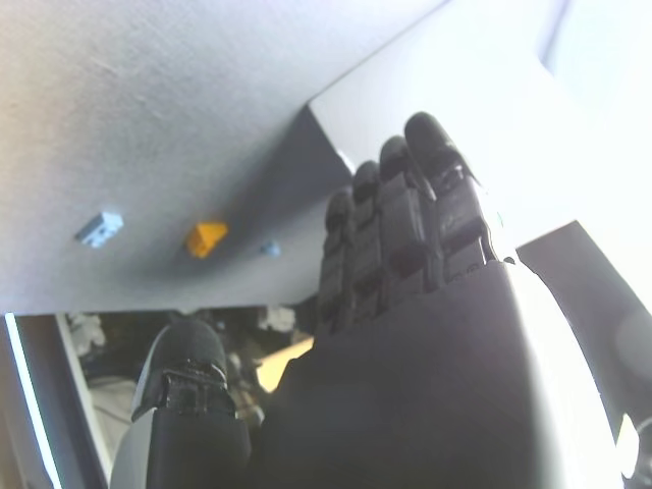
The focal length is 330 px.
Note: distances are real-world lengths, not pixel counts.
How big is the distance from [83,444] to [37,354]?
16.3 centimetres

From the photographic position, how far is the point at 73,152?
0.660 feet

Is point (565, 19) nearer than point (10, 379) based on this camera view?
Yes

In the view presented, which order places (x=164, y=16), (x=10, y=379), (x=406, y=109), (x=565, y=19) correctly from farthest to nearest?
(x=10, y=379)
(x=565, y=19)
(x=406, y=109)
(x=164, y=16)

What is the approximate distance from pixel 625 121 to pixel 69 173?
508mm

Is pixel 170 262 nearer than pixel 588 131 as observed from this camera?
No

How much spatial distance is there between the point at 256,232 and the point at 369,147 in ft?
0.755

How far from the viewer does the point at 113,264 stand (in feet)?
1.087

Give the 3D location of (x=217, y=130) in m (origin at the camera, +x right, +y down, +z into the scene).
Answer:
(-0.095, -0.094, 0.243)

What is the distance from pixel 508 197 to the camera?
0.208 m

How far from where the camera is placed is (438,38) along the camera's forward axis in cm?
23.5

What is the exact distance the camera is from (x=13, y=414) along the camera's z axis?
0.457m

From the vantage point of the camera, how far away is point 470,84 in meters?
0.225

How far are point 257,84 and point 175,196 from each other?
0.123m

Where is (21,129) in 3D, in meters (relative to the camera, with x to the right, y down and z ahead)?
(-0.174, -0.069, 0.173)

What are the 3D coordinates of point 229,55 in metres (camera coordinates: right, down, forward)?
(-0.070, -0.120, 0.196)

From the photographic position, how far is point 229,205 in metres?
0.340

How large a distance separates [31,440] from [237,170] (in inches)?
20.12

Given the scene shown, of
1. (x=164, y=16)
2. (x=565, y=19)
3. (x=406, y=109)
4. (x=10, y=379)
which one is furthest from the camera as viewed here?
(x=10, y=379)

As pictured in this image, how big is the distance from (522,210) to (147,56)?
8.91 inches

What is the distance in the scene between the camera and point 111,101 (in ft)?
0.607

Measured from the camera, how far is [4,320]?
0.508 m

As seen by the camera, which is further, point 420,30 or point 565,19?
point 565,19
